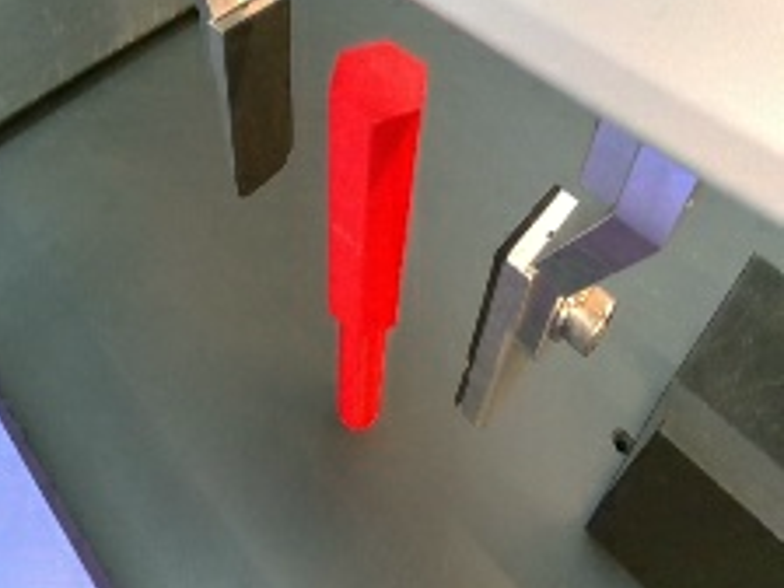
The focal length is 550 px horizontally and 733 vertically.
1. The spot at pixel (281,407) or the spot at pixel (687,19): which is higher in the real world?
It's the spot at pixel (687,19).
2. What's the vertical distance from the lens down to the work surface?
It's 0.167 meters up.
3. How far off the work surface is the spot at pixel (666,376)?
Its height is 0.000 meters.
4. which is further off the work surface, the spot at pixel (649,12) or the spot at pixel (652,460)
It's the spot at pixel (649,12).
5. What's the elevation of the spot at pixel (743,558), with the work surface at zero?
It's 0.036 meters up.
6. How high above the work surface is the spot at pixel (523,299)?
Its height is 0.087 meters.
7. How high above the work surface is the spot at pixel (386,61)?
It's 0.099 meters up.
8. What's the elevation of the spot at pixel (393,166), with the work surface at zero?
Its height is 0.089 meters.
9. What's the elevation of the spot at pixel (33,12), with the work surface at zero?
Its height is 0.028 meters.
